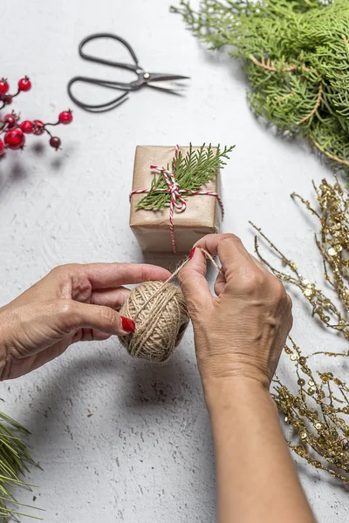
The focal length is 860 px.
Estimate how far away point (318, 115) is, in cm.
84.4
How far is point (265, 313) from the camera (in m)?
0.698
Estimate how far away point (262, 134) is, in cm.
88.5
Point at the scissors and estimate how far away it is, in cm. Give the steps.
Pixel: (120, 85)
Edge pixels: (71, 78), (188, 78)
Span in the image = 188 − 71 = 117 px
True span ≈ 12.2 cm
Depth = focal length × true span / span in the image = 860 × 12.2 / 117 = 89.7 cm
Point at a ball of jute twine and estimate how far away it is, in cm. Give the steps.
Pixel: (156, 318)
Edge pixels: (140, 357), (201, 249)
Span in the image = √((201 − 140)² + (357 − 249)²) = 124 px
True span ≈ 10.7 cm
Depth = focal length × true span / span in the image = 860 × 10.7 / 124 = 74.2 cm
